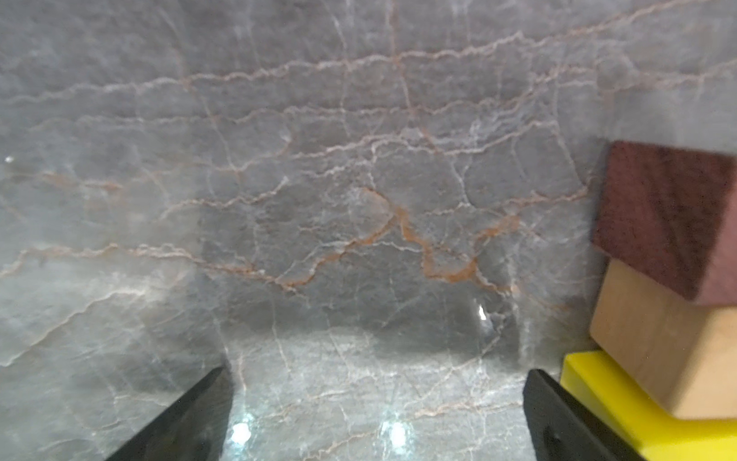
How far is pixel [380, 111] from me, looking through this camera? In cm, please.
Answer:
Somewhere near 7.3 cm.
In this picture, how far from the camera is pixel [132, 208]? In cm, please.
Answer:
Roughly 7.9 cm.
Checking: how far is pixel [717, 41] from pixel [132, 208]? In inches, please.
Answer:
Looks like 5.9 in.
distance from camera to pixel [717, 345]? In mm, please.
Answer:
It's about 65 mm away.
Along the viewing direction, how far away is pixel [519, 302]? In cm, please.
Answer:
The camera is 9.3 cm from pixel [519, 302].
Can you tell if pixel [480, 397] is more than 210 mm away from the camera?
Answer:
no
